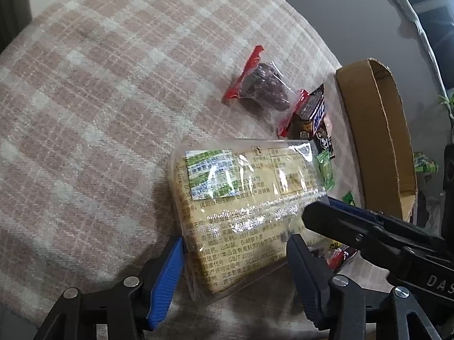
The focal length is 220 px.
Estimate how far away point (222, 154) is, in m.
0.131
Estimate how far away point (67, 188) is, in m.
0.102
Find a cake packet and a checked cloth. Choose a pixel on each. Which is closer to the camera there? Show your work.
Cake packet: pixel (241, 208), depth ≈ 12.7 cm
Checked cloth: pixel (74, 131), depth ≈ 10.6 cm
Comparison: 10.6 < 12.7
Closer: checked cloth
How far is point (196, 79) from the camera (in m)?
0.155
